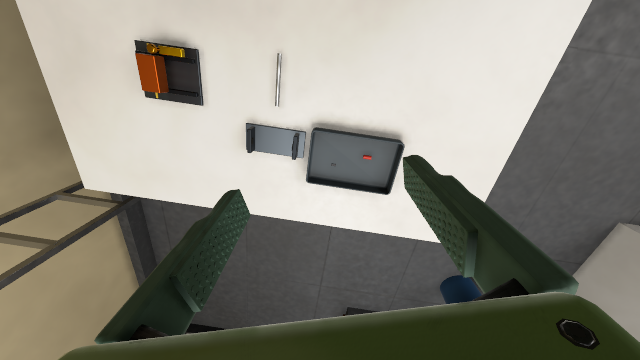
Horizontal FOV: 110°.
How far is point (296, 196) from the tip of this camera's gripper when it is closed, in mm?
500

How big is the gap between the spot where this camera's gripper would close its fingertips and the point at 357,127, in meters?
0.430

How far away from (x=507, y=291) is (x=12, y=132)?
1.644m

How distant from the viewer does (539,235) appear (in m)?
1.473

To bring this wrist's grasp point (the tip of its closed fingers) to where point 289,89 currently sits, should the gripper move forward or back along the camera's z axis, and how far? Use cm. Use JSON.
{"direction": "forward", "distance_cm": 37.3}

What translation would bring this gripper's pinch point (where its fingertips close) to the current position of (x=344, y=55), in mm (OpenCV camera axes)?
(52, -272, 335)

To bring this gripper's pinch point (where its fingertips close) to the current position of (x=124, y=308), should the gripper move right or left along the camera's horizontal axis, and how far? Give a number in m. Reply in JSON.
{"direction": "left", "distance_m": 0.066}

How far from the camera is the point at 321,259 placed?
66.82 inches

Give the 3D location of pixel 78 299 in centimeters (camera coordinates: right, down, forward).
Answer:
(-144.5, 71.5, 134.7)

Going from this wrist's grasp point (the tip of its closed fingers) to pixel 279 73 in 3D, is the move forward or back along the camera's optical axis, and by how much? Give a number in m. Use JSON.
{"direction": "forward", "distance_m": 0.351}

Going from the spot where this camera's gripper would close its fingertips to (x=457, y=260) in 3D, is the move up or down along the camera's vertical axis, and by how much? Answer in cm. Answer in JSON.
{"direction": "down", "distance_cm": 2.5}

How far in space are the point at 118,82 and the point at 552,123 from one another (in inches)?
71.45

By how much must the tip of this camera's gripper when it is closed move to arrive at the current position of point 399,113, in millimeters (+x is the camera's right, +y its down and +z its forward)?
(184, -160, 378)

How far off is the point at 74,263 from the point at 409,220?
1.824 metres

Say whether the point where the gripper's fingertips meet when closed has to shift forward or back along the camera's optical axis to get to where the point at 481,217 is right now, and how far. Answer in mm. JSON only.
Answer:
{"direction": "back", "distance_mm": 70}

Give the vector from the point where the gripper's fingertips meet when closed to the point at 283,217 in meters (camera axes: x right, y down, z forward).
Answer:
(-0.110, 0.107, 0.529)

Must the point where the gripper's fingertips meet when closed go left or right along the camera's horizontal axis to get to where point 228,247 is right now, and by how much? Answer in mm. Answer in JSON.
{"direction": "left", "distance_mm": 50}

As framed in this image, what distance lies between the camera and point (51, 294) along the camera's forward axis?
1.199 m

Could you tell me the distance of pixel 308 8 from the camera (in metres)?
0.451

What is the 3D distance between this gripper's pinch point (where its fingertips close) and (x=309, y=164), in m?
0.428
